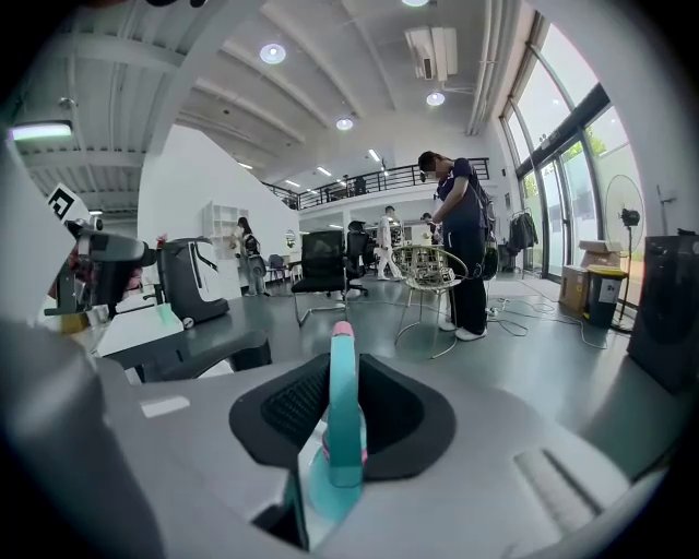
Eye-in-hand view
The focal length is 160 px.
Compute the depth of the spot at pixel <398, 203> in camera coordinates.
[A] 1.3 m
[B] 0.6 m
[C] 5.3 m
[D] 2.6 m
[C] 5.3 m
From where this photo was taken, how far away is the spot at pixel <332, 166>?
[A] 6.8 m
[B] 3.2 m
[A] 6.8 m
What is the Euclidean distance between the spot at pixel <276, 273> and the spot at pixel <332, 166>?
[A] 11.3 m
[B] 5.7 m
[B] 5.7 m
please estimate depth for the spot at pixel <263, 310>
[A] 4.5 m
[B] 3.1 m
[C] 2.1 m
[C] 2.1 m
